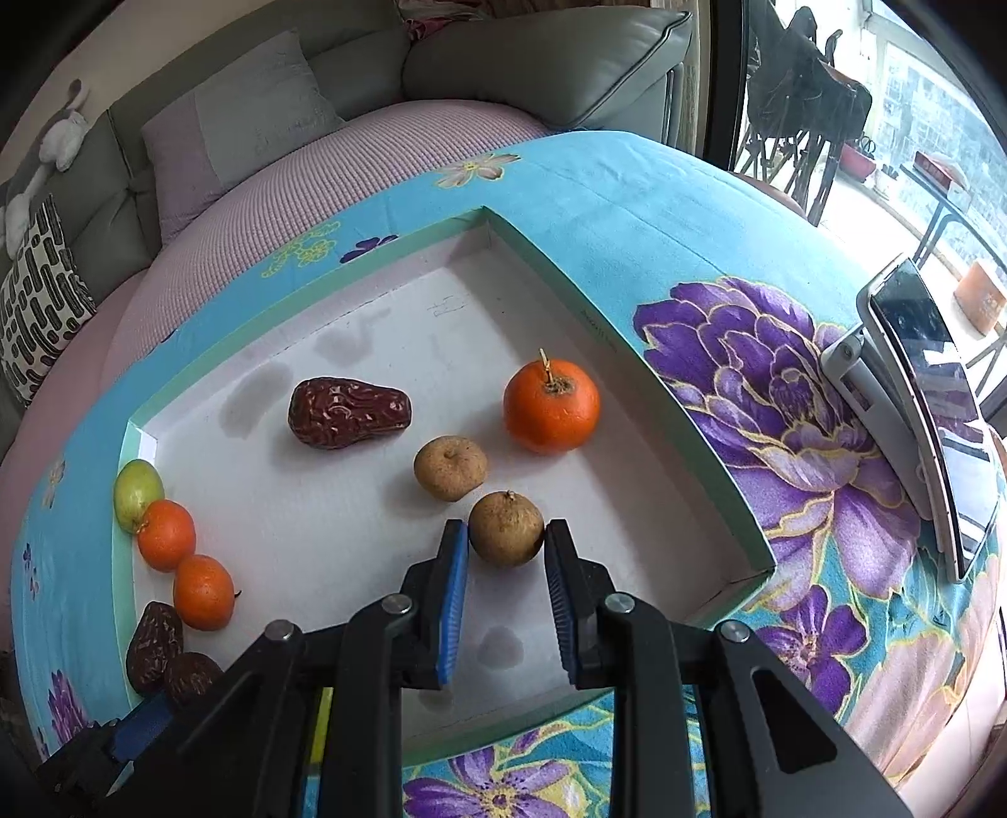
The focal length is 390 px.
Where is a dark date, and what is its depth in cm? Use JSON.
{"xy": [333, 413], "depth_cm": 14.9}
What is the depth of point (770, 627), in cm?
10.6
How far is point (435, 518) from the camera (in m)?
0.15
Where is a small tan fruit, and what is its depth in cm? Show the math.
Location: (449, 467)
Endpoints: (422, 486), (478, 446)
Size in the image = sqrt((478 - 422)^2 + (486 - 446)^2) = 69 px
True size: about 2.5 cm
Depth = focal length * true size / size in the image = 390 * 2.5 / 69 = 14.1 cm
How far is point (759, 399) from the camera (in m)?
0.15
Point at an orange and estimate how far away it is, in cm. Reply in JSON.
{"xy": [204, 589], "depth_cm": 11.8}
